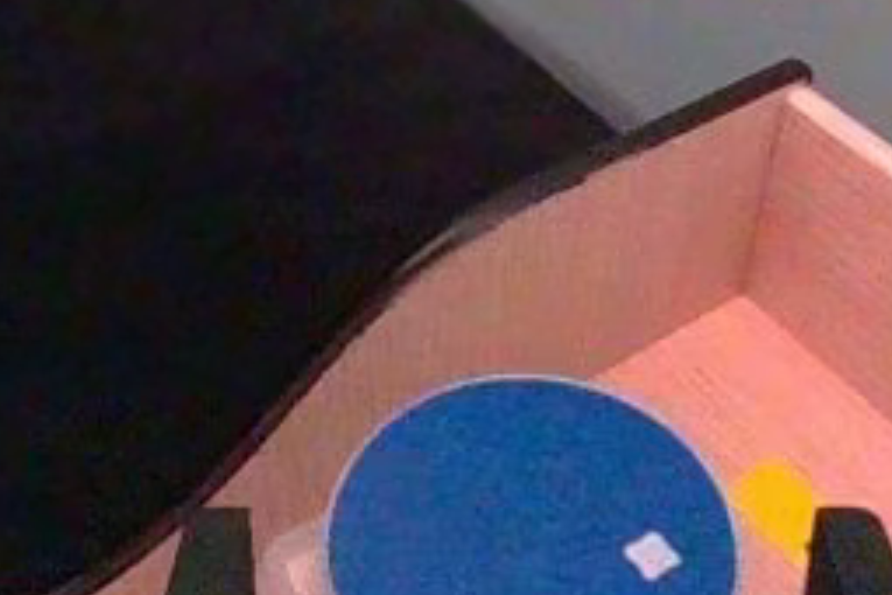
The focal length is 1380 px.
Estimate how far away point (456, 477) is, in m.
0.182
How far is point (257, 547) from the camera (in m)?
0.231
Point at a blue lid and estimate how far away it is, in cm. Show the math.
Pixel: (487, 516)
Edge pixels: (327, 554), (736, 554)
Apparent size = 736 - 327 = 409 px
Physical size ~ 5.1 cm
Distance from the camera = focal length * physical size / apparent size = 1380 * 5.1 / 409 = 17.2 cm
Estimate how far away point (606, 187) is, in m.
0.236
